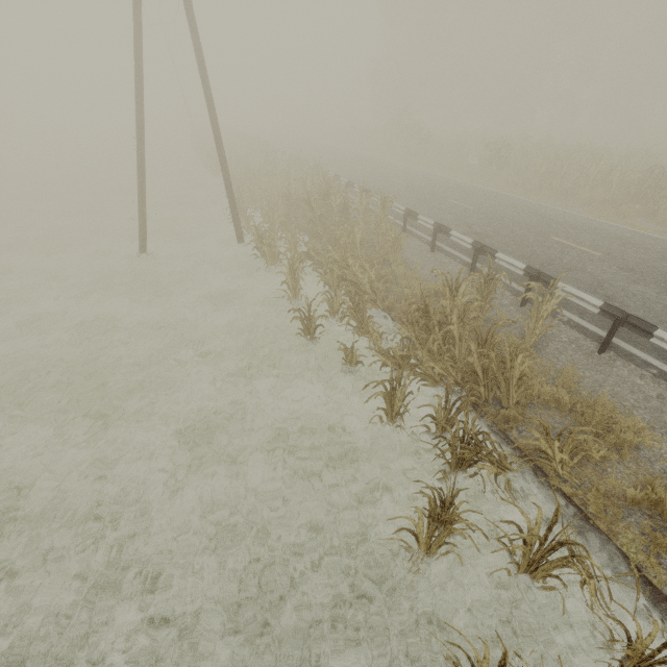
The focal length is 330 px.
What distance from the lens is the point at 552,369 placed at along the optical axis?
6.12 m

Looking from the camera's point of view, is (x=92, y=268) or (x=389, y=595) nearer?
(x=389, y=595)

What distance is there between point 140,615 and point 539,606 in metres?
5.13

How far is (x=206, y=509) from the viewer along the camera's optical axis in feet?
17.7

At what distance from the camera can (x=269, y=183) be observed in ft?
58.1

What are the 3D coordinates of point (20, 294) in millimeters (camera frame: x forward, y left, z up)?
(11555, 10851, 1354)

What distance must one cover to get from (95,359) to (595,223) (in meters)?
17.7

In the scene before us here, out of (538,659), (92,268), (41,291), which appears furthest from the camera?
(92,268)

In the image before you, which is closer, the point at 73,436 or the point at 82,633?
the point at 82,633

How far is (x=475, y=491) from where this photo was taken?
215 inches

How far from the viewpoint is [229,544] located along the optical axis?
496cm

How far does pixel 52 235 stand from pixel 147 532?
18.1 meters

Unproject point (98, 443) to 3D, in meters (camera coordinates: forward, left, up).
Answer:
(6.52, 4.60, -2.15)

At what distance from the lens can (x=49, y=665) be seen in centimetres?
395

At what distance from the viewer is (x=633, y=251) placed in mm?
10523

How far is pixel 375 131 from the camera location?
32.8m

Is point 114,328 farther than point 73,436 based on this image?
Yes

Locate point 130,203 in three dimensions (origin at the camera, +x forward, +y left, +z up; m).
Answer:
(21.53, 13.09, 8.38)

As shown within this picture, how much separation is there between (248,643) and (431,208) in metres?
15.5

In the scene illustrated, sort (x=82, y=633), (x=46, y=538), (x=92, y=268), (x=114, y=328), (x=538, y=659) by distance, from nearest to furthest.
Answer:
1. (x=538, y=659)
2. (x=82, y=633)
3. (x=46, y=538)
4. (x=114, y=328)
5. (x=92, y=268)
